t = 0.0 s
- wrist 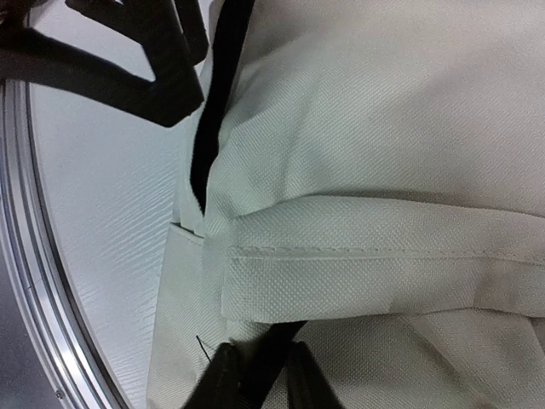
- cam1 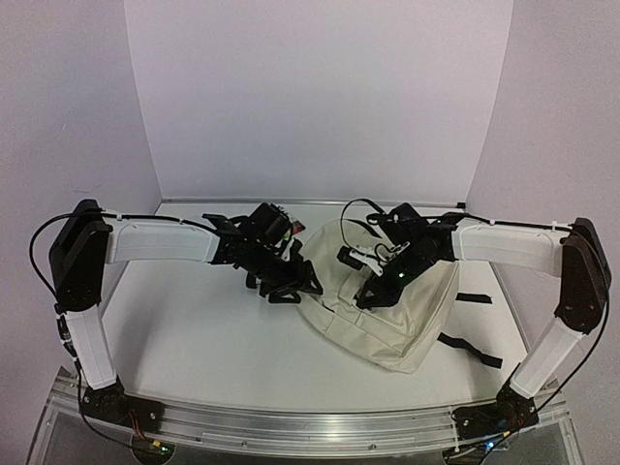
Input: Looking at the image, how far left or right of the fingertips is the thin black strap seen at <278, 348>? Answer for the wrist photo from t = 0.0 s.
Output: right by 0.2 centimeters
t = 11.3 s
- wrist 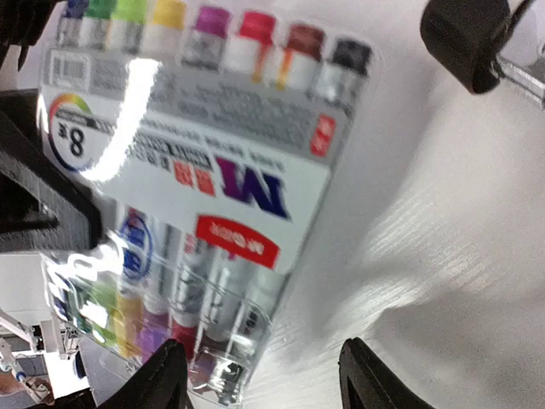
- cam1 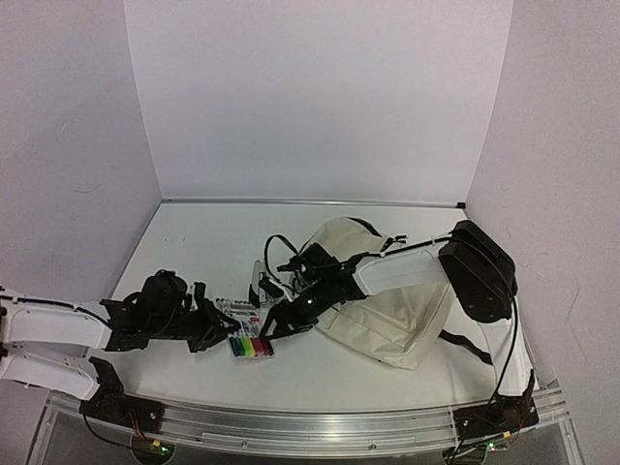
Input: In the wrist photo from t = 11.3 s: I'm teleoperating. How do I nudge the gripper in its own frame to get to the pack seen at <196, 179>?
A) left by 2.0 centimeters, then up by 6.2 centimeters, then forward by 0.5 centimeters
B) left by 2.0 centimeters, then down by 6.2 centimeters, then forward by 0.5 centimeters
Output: A
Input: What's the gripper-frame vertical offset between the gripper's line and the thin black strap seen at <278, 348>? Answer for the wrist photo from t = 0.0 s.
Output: up by 0.7 centimeters
